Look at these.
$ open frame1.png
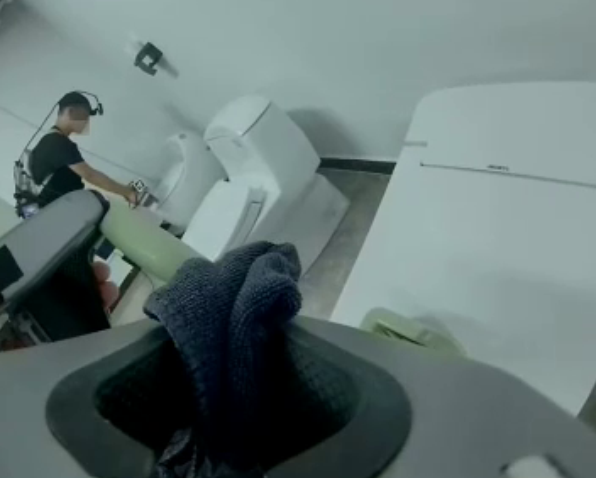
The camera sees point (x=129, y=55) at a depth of 37 in.
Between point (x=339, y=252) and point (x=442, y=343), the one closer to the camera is point (x=442, y=343).
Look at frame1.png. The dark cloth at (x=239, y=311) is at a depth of 4 in.
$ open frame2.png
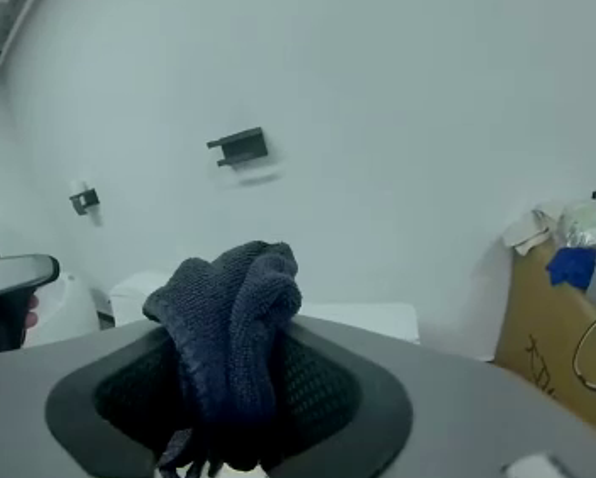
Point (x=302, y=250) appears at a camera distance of 37 in.
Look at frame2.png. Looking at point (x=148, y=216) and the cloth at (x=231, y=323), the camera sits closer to the cloth at (x=231, y=323).
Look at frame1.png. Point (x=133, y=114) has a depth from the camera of 71 in.
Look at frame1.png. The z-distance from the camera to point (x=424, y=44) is 19 in.
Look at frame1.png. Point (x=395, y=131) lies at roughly 33 in from the camera.
